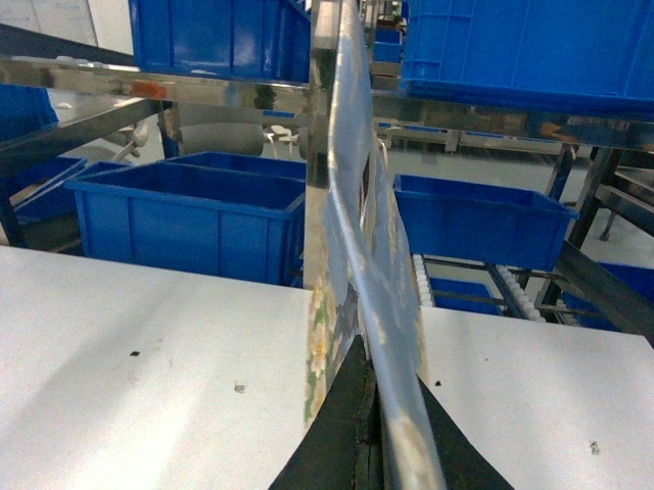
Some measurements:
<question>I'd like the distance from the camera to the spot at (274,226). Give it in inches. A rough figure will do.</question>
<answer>The spot at (274,226) lies at roughly 30in from the camera.</answer>
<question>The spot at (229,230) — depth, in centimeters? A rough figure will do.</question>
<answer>From where the picture was taken, the spot at (229,230) is about 79cm away.</answer>
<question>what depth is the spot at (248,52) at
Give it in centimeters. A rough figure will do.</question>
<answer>The spot at (248,52) appears at a camera distance of 83cm.</answer>
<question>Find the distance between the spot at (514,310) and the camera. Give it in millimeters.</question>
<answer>The spot at (514,310) has a depth from the camera of 911mm.</answer>
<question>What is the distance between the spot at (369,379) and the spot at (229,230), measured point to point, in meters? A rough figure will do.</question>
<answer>A string stretched from the spot at (369,379) to the spot at (229,230) would measure 0.74m.</answer>
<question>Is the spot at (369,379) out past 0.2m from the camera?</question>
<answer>no</answer>
